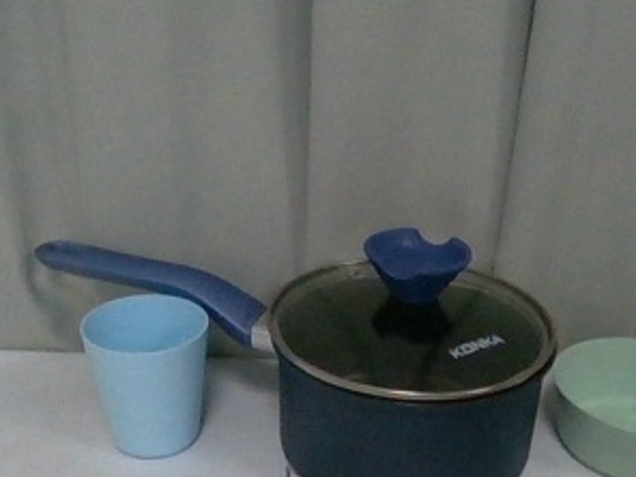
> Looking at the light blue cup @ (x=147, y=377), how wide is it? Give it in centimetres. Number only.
6.5
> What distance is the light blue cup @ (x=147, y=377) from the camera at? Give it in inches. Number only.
19.8
